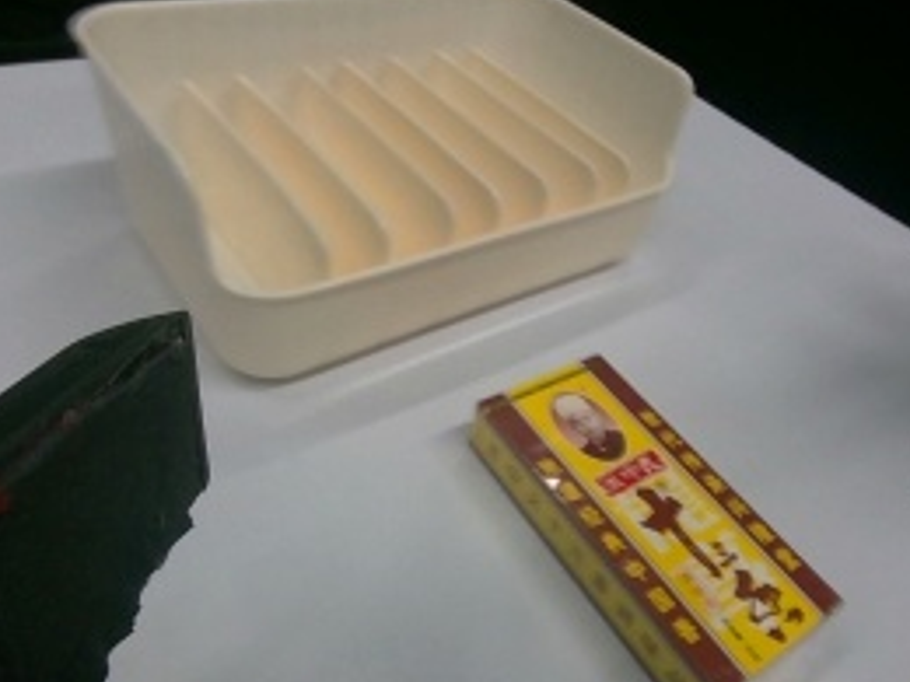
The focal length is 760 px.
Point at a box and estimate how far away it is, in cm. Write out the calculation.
Pixel: (712, 596)
Opposite edges: (540, 378), (768, 666)
Size in pixels = sqrt((768 - 540)**2 + (666 - 378)**2) = 367 px
Actual size ~ 11.7 cm
Distance from the camera = focal length * actual size / size in pixels = 760 * 11.7 / 367 = 24.2 cm
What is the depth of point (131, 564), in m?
0.071
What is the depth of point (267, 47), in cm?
33.5
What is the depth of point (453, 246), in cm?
28.5
